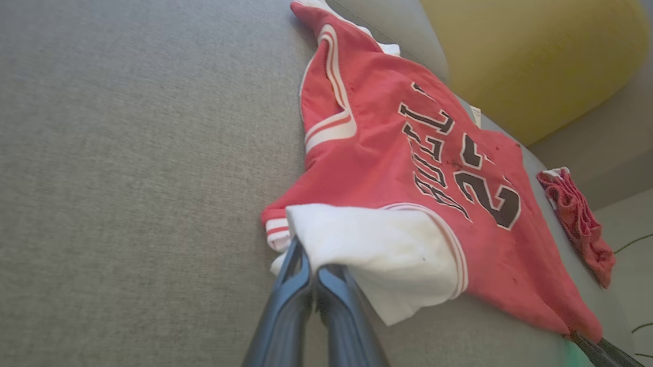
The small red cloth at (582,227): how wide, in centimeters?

approximately 4.6 cm

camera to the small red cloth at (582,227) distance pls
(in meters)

approximately 0.413 m

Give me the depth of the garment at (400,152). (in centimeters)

approximately 23.6 cm

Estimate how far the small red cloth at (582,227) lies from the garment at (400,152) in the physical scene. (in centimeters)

approximately 38.6 cm

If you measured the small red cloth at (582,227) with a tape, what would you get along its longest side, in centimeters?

approximately 19.9 cm

